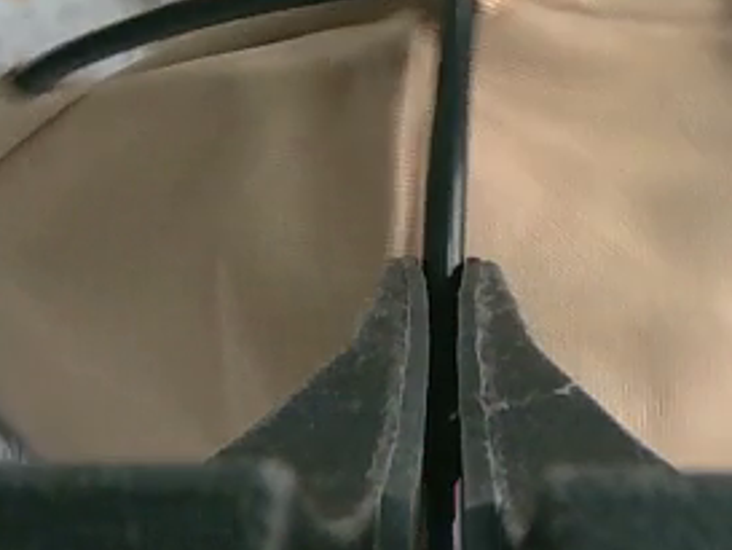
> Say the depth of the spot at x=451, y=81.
About 146 millimetres
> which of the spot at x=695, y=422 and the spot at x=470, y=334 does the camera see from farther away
The spot at x=695, y=422
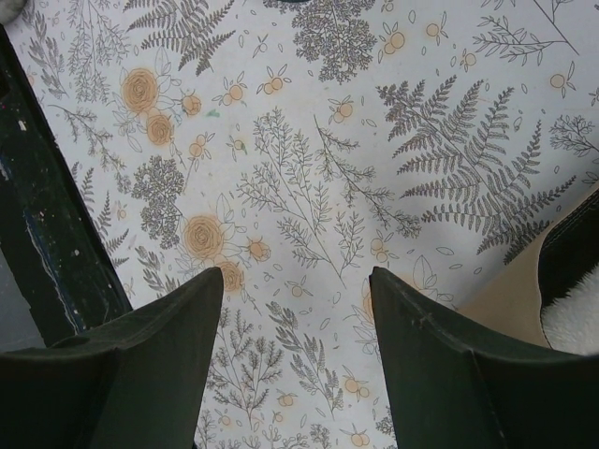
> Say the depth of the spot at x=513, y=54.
About 242 millimetres
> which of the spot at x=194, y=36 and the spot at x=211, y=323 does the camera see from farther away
The spot at x=194, y=36
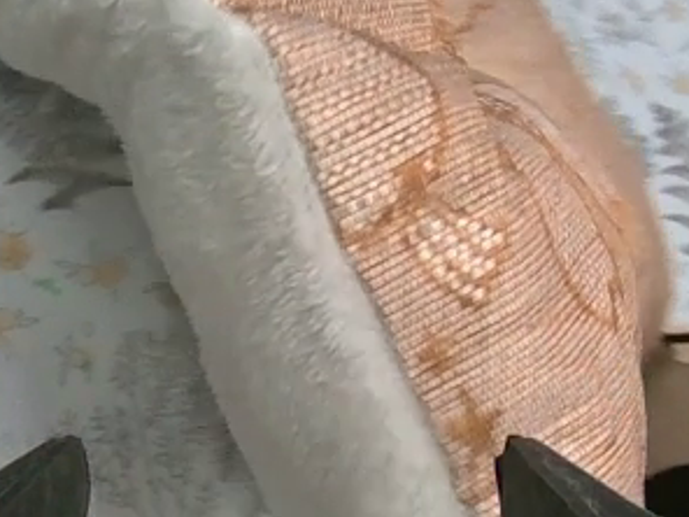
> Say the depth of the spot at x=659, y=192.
About 575 millimetres
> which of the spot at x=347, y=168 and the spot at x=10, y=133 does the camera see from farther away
The spot at x=10, y=133
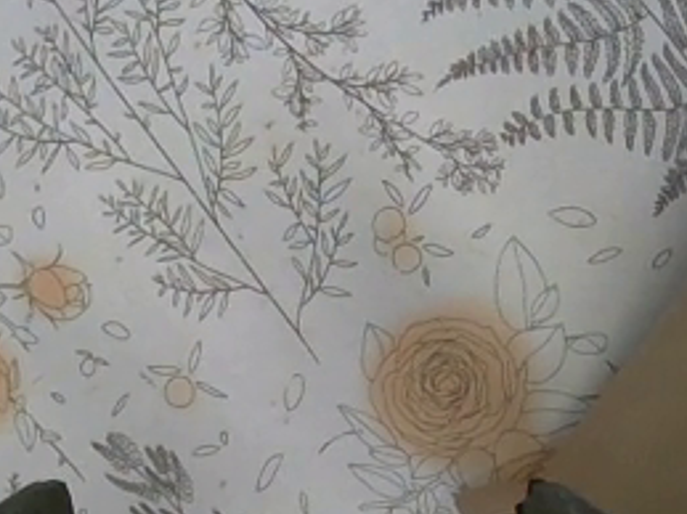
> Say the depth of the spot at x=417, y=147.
About 290 millimetres
